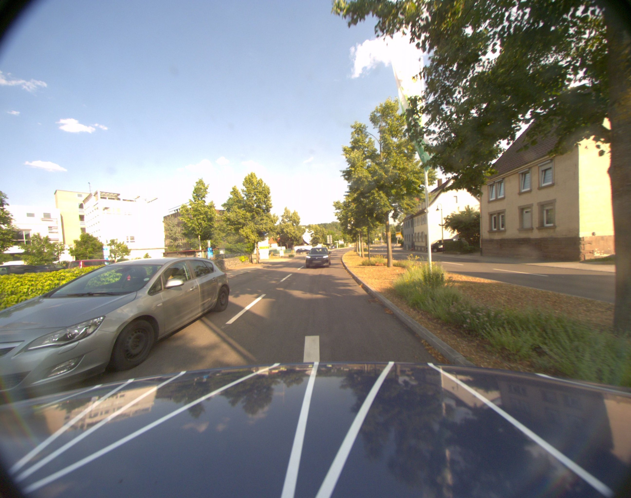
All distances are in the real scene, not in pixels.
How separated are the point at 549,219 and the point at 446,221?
46.6 feet

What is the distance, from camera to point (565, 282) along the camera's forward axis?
8.76 meters

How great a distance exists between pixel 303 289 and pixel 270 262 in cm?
1819

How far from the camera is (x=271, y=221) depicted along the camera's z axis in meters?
23.3

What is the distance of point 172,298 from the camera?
387cm

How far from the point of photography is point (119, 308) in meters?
3.08

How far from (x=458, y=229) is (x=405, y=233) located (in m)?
25.3

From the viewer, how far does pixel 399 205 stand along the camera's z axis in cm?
1389

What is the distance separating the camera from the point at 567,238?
14.0 meters

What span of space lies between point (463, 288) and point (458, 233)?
2557 cm

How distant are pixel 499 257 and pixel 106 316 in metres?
25.7

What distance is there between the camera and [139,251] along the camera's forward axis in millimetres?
58378

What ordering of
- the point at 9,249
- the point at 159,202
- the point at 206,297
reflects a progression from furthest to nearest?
the point at 159,202, the point at 9,249, the point at 206,297

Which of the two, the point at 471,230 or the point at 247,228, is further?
the point at 471,230

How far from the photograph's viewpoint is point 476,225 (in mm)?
27241

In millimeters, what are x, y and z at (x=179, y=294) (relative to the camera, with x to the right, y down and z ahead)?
(-2352, 732, 3793)

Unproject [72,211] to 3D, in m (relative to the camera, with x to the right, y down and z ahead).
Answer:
(-67.49, -10.91, 61.14)

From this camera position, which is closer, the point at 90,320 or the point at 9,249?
the point at 90,320

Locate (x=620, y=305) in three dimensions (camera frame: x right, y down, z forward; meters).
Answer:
(3.84, 0.68, 2.80)

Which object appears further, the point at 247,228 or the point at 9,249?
the point at 247,228

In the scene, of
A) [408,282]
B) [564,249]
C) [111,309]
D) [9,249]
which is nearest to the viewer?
[111,309]

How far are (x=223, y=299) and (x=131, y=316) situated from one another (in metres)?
2.75

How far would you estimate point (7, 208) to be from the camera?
10666 millimetres
